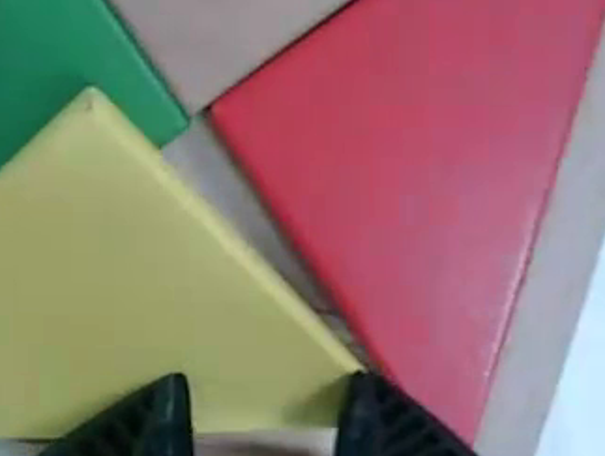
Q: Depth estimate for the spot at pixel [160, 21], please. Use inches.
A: 4.3 inches, roughly.
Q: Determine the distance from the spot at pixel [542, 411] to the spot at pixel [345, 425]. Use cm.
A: About 3.6 centimeters apart.
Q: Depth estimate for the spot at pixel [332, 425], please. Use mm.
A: Roughly 130 millimeters from the viewpoint.
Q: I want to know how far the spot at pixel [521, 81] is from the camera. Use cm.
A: Around 11.8 centimeters.
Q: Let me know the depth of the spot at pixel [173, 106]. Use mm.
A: About 112 millimeters.
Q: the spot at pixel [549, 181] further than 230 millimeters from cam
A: no
